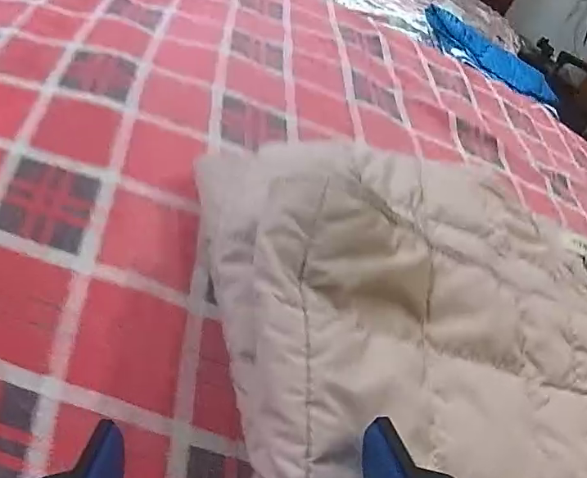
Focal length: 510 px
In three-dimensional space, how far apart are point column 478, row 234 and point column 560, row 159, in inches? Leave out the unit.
10.5
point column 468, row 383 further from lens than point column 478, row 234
no
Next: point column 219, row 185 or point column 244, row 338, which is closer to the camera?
point column 244, row 338
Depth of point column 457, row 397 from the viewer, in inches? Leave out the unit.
6.1
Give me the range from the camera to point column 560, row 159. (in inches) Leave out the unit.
18.0
